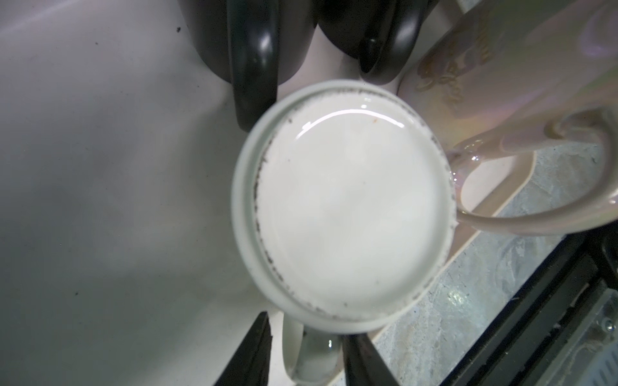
| point (487, 349) distance from viewpoint | 17.5 centimetres. |
| camera range to the white mug @ (338, 207) | 7.0 centimetres. |
| inverted pink mug position in the image | (501, 83) |
| point (392, 59) observed depth | 11.2 centimetres. |
